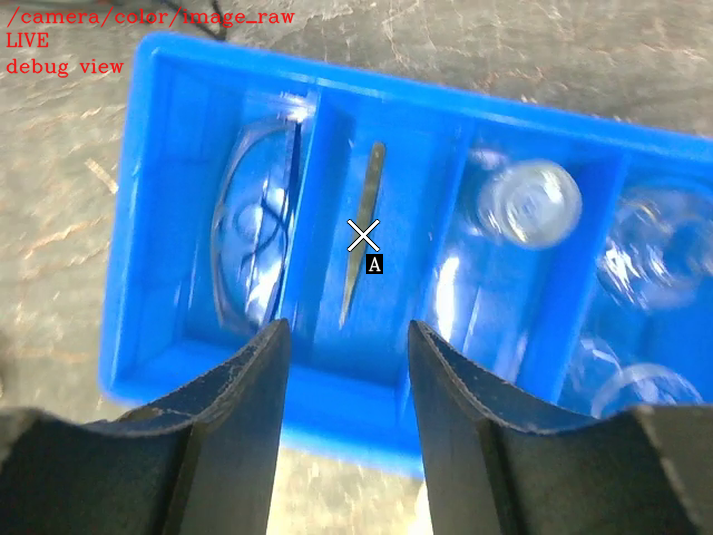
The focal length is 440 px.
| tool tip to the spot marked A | 6in |
